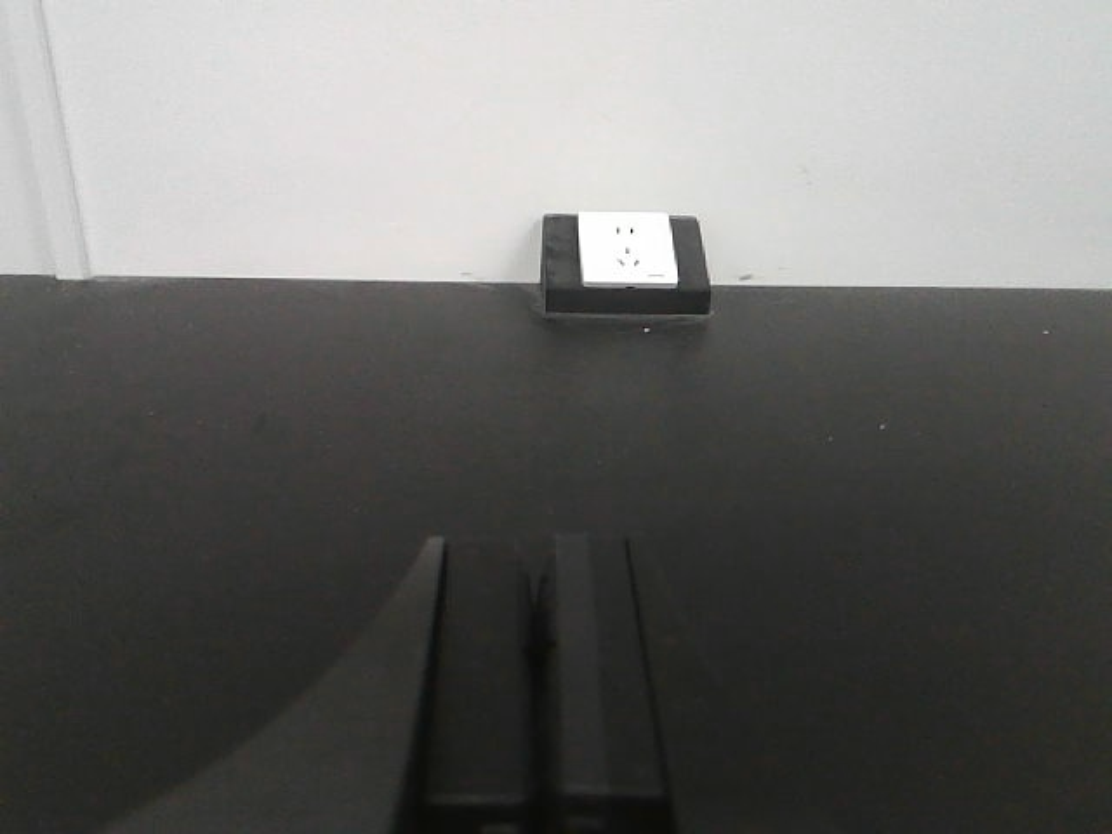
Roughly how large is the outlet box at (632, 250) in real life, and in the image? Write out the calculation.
Actual size ≈ 8.3 cm
Endpoints: (581, 250), (673, 250)
Size in pixels = 673 − 581 = 92 px
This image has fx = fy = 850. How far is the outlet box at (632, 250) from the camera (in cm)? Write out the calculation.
Distance from the camera = focal length × actual size ÷ size in pixels = 850 × 8.3 ÷ 92 = 76.7 cm
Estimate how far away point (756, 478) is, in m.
0.498
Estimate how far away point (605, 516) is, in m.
0.456
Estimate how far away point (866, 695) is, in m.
0.343
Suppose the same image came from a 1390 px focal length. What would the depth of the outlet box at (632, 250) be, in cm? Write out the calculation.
Distance from the camera = focal length × actual size ÷ size in pixels = 1390 × 8.3 ÷ 92 = 125.4 cm
